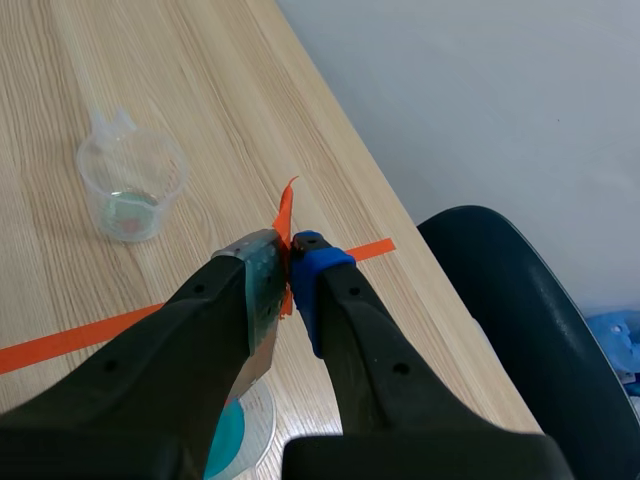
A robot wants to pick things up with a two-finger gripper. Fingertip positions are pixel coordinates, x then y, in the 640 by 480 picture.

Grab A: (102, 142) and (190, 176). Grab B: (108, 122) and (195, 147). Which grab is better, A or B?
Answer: A

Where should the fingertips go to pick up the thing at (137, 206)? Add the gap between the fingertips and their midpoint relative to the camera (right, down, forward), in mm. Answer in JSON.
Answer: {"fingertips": [[97, 150], [189, 177]], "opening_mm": 90, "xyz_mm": [-185, -75, 400]}

